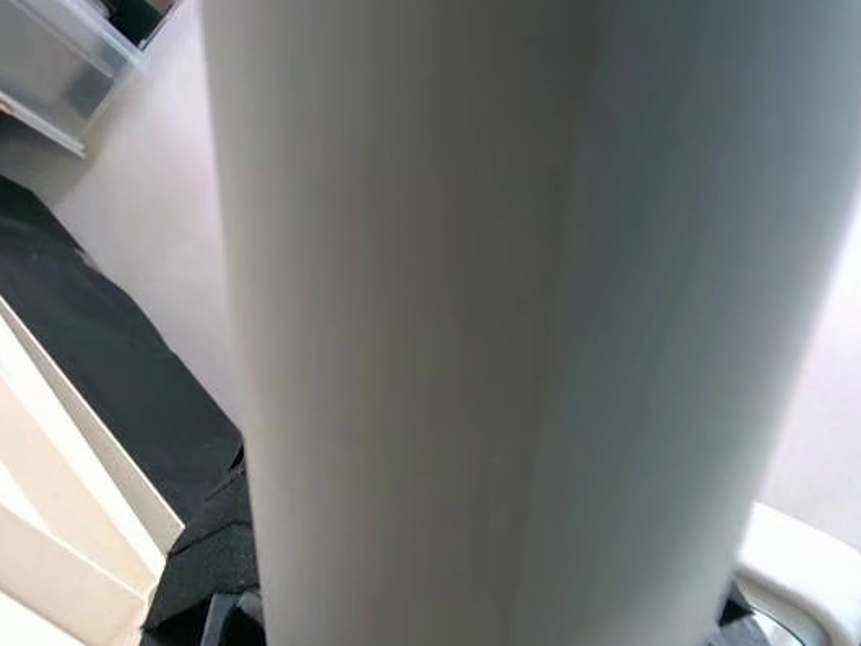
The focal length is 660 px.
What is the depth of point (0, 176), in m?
0.857
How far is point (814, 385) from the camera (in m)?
0.582
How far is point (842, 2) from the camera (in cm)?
3.6
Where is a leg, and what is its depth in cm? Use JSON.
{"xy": [458, 366], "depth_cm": 4.1}
